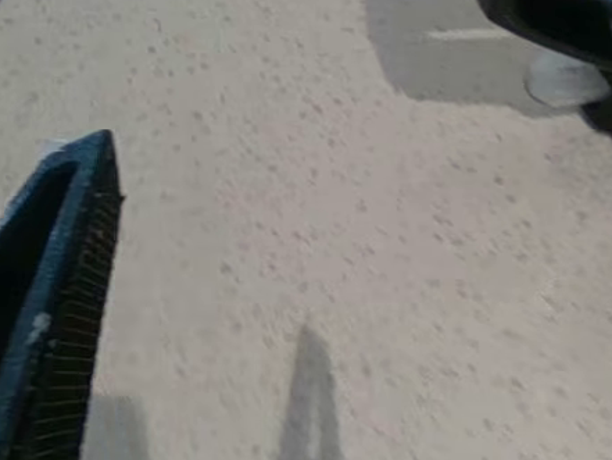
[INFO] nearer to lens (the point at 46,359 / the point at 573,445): The point at 46,359.
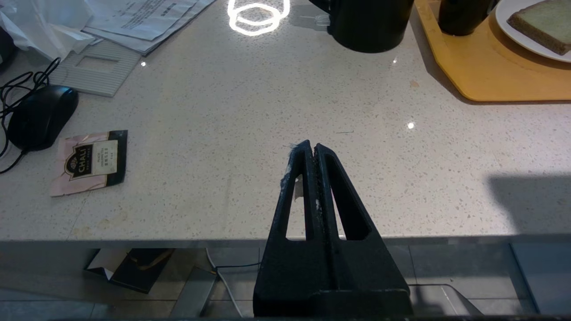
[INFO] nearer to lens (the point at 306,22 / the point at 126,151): The point at 126,151.
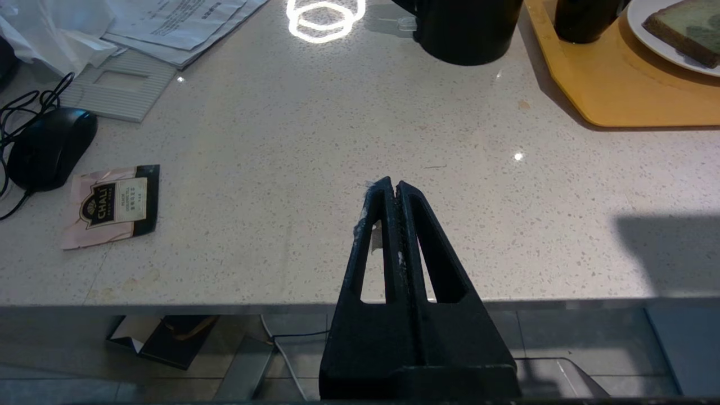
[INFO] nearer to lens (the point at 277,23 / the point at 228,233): The point at 228,233.
